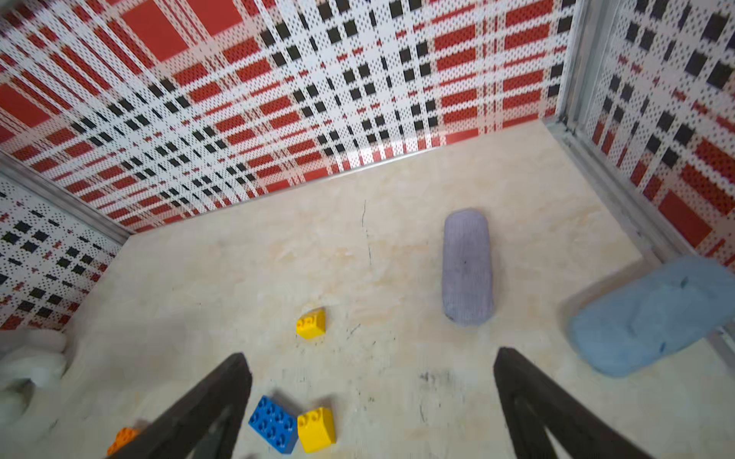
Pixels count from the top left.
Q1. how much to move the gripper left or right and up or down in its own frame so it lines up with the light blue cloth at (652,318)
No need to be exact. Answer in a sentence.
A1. It's 27 centimeters right and 10 centimeters down.

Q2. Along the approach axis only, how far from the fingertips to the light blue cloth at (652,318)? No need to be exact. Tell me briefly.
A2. About 12 centimeters.

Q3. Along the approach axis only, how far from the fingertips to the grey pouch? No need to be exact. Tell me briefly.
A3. About 21 centimeters.

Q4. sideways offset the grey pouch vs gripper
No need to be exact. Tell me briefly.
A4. About 12 centimeters right.

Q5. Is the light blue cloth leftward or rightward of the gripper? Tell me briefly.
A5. Hmm, right.

